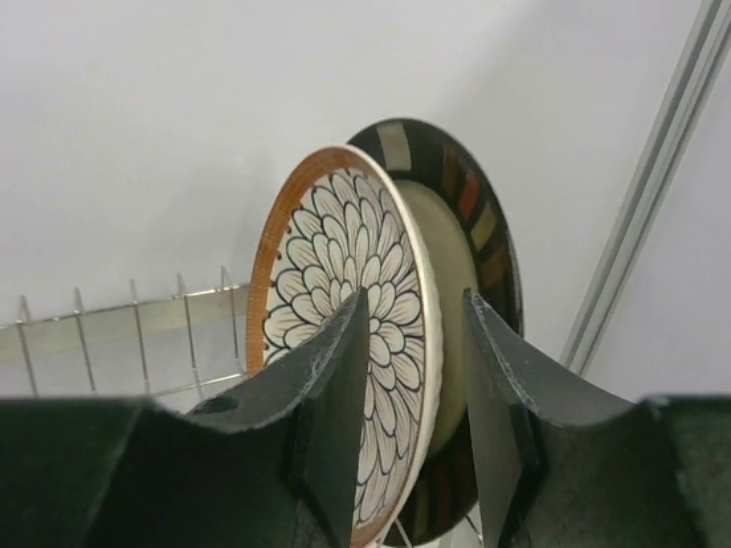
From the fingertips, how far forward (along the gripper axis) is the black-checked plate at (470,197)? -> About 8.2 cm.
With respect to the gripper, is the black-checked plate at (470,197) located on the left or on the right? -> My answer: right.
